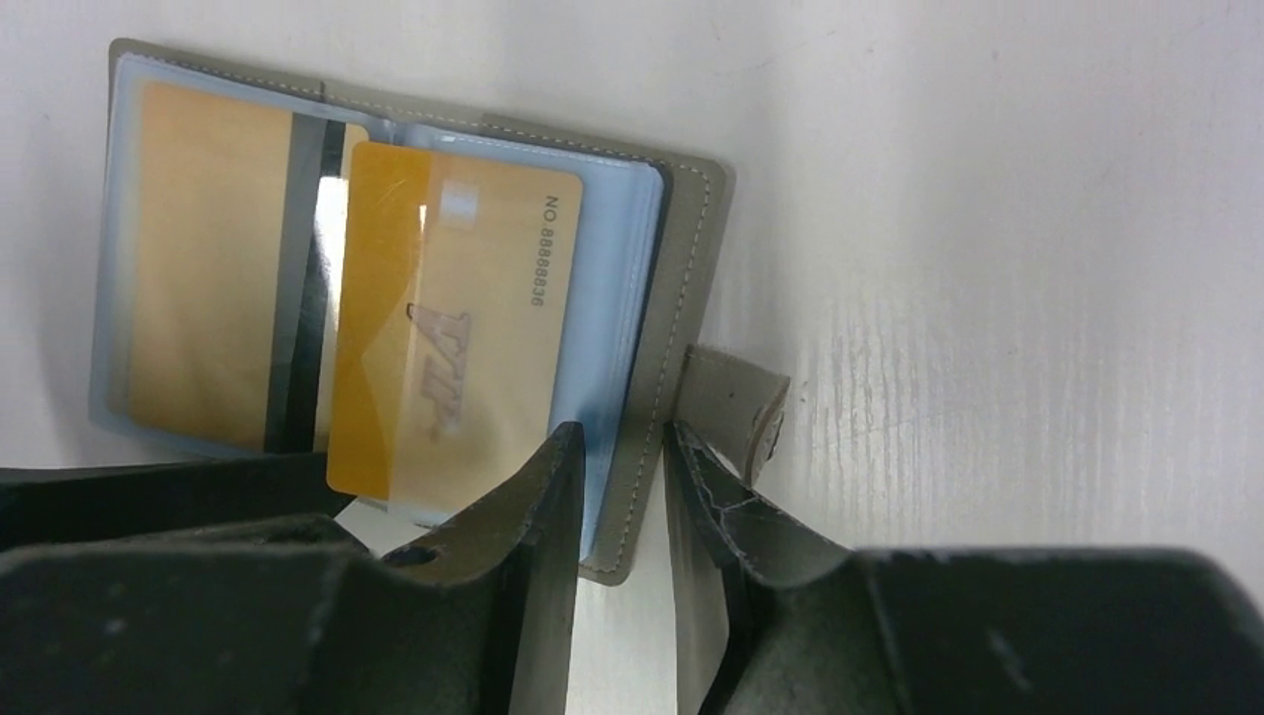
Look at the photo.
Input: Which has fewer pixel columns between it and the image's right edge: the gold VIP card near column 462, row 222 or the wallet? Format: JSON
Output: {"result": "the wallet"}
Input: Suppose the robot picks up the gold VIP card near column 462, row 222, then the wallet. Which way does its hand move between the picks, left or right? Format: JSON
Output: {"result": "right"}
